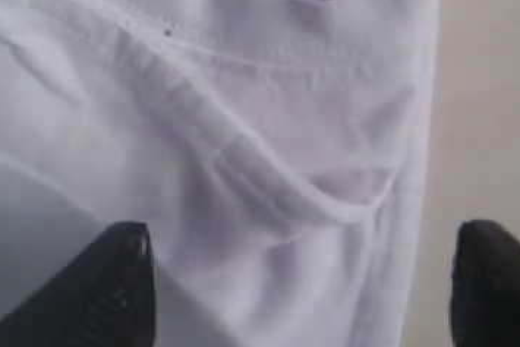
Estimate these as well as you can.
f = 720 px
1. Along the approach axis only, how far from the fingertips to the T-shirt located at (198, 72)?
5.0 cm
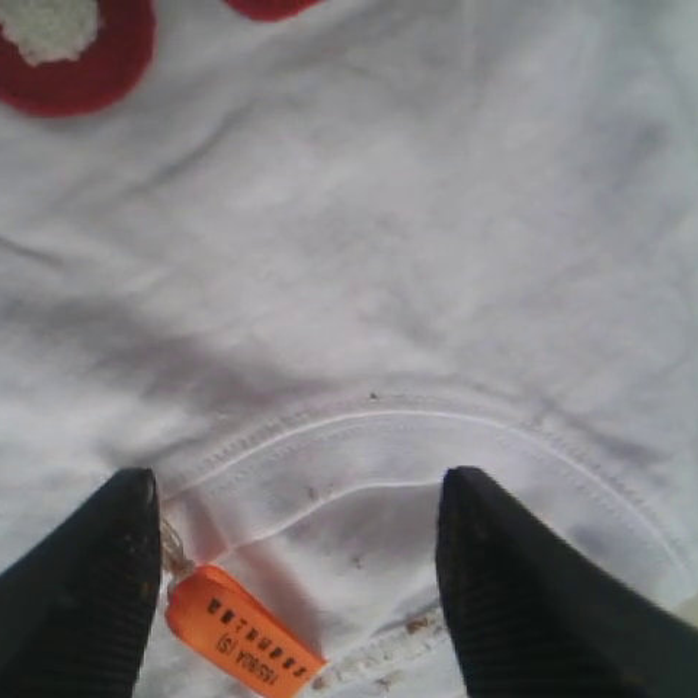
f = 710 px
2. Along the approach axis only, how far from the fingertips to the small orange tag located at (236, 636)?
1.1 cm
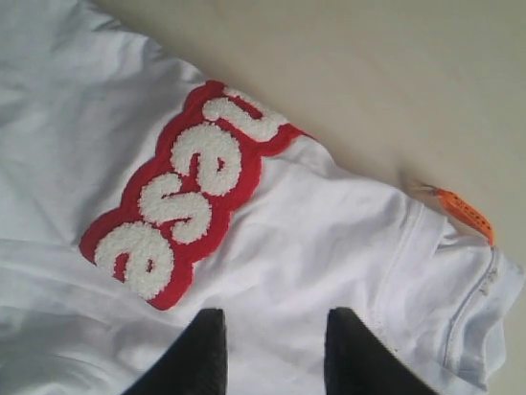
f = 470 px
3. Along the approach axis only, how far from the fingertips to the lettering located at (185, 188)?
16.4 cm
